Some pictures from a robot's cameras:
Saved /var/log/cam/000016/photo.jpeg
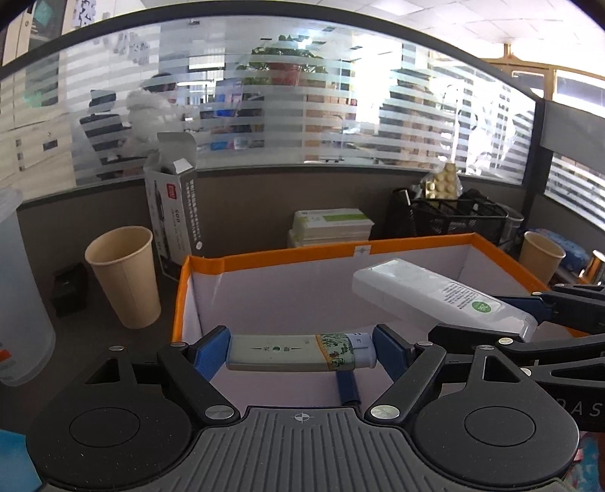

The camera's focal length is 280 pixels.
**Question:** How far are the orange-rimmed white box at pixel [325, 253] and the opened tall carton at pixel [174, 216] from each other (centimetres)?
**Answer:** 16.7 cm

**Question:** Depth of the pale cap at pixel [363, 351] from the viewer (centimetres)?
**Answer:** 13.9 cm

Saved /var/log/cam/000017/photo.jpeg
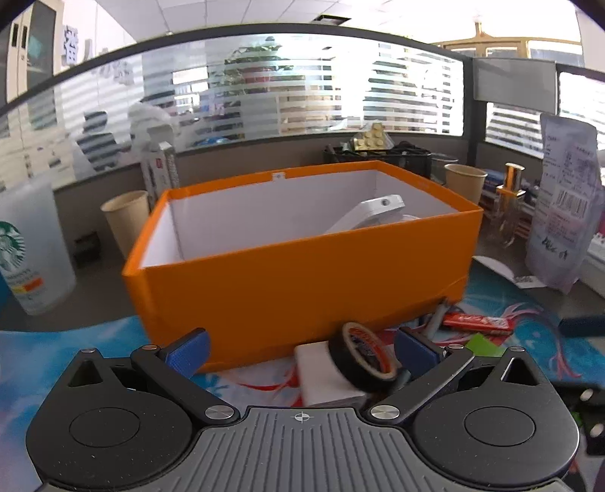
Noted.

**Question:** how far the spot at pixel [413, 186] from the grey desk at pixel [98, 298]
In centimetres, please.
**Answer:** 42.5 cm

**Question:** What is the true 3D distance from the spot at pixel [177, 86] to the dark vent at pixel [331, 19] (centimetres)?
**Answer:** 491.6 cm

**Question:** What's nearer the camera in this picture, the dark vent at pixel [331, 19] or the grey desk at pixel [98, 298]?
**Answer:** the grey desk

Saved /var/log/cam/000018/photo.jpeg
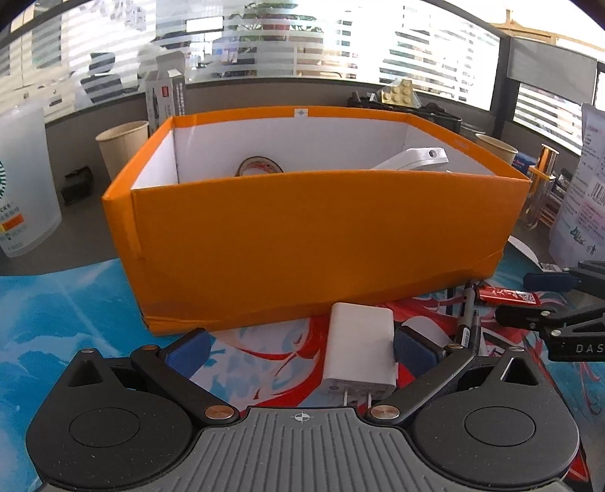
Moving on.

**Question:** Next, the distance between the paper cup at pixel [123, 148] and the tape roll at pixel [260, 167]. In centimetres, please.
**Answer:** 17.6 cm

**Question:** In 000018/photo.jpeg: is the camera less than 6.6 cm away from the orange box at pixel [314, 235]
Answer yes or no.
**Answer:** no

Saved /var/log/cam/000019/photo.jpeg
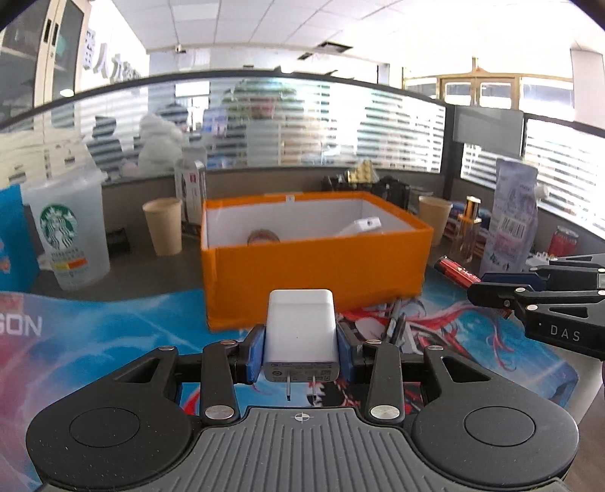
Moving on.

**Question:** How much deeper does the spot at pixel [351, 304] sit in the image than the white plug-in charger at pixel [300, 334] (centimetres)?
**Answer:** 21.0 cm

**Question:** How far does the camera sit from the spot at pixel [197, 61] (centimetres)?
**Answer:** 367.6 cm

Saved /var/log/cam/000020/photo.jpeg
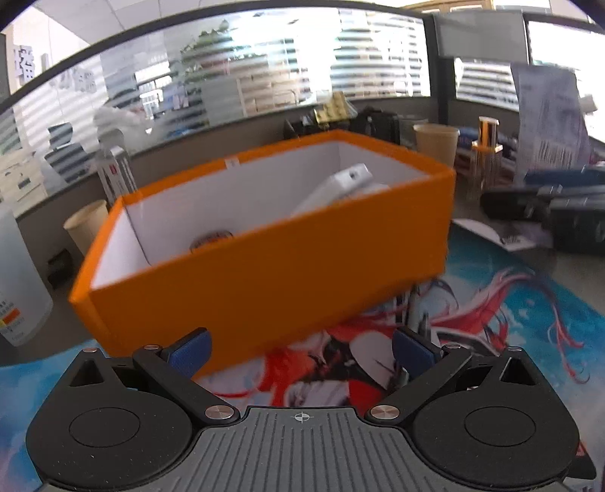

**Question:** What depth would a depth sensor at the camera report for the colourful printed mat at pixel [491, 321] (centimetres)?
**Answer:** 19.4 cm

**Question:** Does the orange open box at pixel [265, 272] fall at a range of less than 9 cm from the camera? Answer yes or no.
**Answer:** no

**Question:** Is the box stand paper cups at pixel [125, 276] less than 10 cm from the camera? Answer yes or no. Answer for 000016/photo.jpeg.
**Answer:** no

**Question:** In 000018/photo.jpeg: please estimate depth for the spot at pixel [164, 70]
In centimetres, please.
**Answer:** 29.6 cm

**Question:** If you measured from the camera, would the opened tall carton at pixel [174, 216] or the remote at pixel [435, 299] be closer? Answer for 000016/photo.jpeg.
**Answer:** the remote

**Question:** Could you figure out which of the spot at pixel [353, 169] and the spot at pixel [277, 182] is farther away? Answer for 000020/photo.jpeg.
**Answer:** the spot at pixel [277, 182]

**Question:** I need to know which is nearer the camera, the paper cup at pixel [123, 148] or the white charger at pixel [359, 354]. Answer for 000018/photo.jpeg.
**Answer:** the white charger

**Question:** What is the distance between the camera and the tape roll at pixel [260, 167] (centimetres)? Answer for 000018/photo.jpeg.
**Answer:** 30.6 cm

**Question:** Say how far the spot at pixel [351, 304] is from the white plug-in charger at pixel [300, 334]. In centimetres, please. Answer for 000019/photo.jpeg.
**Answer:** 21.9 cm

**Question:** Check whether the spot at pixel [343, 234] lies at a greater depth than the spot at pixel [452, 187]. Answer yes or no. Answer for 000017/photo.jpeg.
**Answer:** no

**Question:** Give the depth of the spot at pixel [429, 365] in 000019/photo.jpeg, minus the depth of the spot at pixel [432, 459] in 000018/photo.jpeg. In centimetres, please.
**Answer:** 3.6 cm

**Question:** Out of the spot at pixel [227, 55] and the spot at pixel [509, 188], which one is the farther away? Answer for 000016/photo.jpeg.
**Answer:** the spot at pixel [509, 188]

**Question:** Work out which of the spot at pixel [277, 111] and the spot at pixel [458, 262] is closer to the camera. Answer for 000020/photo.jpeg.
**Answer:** the spot at pixel [458, 262]

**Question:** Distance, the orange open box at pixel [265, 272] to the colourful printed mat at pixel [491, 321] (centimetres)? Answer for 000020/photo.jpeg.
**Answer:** 18.7 cm

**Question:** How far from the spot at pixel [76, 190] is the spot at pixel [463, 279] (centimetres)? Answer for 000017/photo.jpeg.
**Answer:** 61.0 cm

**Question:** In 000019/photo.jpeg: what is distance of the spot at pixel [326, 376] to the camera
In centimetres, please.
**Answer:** 12.7 cm

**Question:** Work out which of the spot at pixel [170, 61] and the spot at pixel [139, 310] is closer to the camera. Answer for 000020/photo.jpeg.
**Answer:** the spot at pixel [139, 310]

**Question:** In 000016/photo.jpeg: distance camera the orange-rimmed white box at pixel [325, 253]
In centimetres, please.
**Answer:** 22.6 cm

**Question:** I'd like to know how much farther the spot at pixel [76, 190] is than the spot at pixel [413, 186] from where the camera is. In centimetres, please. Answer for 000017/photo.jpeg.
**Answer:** 7.1 cm

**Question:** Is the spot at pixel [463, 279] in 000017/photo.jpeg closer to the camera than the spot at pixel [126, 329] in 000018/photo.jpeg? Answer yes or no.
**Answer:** no

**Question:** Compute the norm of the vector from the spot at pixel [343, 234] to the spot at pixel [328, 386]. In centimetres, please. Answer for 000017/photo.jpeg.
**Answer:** 10.0 cm

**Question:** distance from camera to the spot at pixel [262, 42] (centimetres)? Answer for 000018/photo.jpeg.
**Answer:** 33.9 cm

